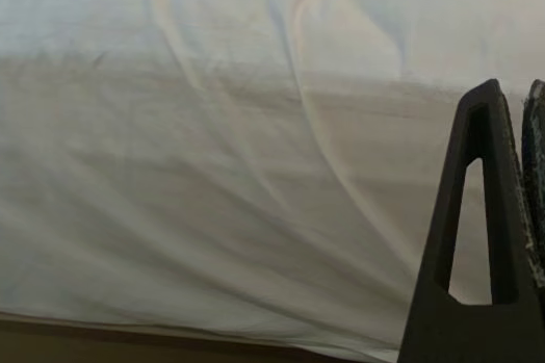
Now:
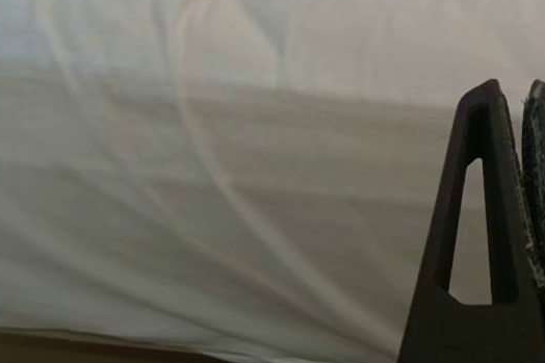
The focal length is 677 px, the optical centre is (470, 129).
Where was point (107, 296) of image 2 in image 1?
[208, 292]
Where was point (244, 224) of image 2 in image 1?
[362, 216]
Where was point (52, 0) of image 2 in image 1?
out of view
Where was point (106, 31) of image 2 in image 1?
[223, 27]
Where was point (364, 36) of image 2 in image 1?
[484, 31]
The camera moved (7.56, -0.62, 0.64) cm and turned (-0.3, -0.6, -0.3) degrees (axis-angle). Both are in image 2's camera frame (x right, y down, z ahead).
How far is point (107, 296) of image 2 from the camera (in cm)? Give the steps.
In image 1: (208, 292)
Lens distortion: small
With the camera's turn undone = (208, 292) rotated by (0.3, 0.6, 0.3) degrees = (216, 286)
Disparity in x = 216 - 107 = 109 px
Pixels from centre = 216 - 470 = -254 px
Depth = (focal length * move right - pixels from centre * move ahead) / disparity = (677 * 7.56 - (-254) * 0.64) / 109 = (5118.12 - (-162.56)) / 109 = 5280.68 / 109 = 48.4 cm
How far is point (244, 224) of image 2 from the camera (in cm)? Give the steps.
In image 1: (362, 216)
Lens distortion: small
With the camera's turn undone = (362, 216) rotated by (0.3, 0.6, 0.3) degrees = (369, 212)
Disparity in x = 369 - 244 = 125 px
Pixels from centre = 369 - 470 = -101 px
Depth = (focal length * move right - pixels from centre * move ahead) / disparity = (677 * 7.56 - (-101) * 0.64) / 125 = (5118.12 - (-64.64)) / 125 = 5182.76 / 125 = 41.5 cm
